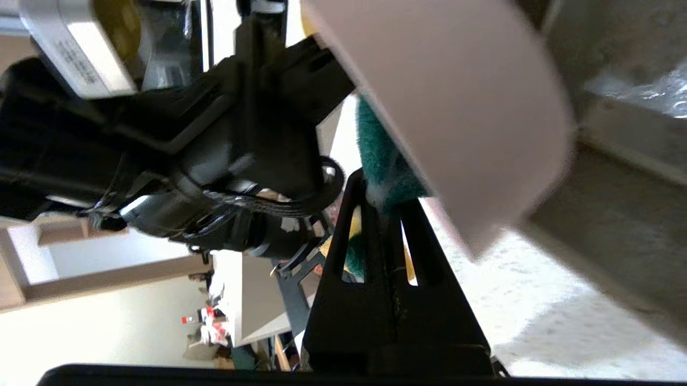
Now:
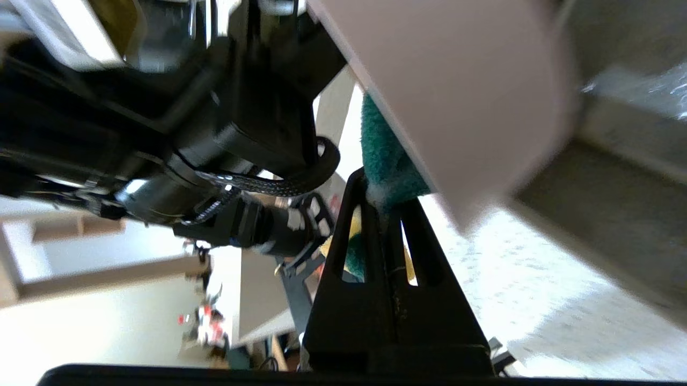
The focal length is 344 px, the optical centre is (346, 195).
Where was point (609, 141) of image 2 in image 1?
[600, 141]
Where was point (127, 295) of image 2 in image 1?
[132, 296]
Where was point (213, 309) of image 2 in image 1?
[215, 309]
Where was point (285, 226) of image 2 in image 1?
[279, 228]
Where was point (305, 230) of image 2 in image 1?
[299, 232]
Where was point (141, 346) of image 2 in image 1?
[147, 346]
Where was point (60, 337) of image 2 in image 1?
[67, 338]
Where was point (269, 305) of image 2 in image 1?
[271, 305]
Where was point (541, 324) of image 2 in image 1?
[526, 328]
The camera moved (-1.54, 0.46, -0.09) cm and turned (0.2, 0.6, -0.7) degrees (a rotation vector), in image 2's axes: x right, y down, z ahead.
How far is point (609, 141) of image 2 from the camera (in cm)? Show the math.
In image 1: (600, 141)
Lens distortion: small
Without the rotation = (600, 141) rotated by (-0.2, -0.6, 0.7) degrees = (595, 146)
Shift in x = 595 - 609 = -14 px
Pixels from centre = 595 - 346 = 249 px
Depth = (focal length * move right - pixels from centre * move ahead) / shift = (344 * (-1.54) - 249 * (-0.09)) / (-14) = (-529.76 - (-22.41)) / (-14) = -507.35 / (-14) = 36.2 cm
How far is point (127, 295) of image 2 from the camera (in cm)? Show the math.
In image 1: (132, 296)
Lens distortion: small
Without the rotation = (132, 296) rotated by (-0.2, -0.6, 0.7) degrees = (126, 295)
Shift in x = 126 - 127 = -1 px, too small to triangulate
Depth by eye ~ 313.8 cm
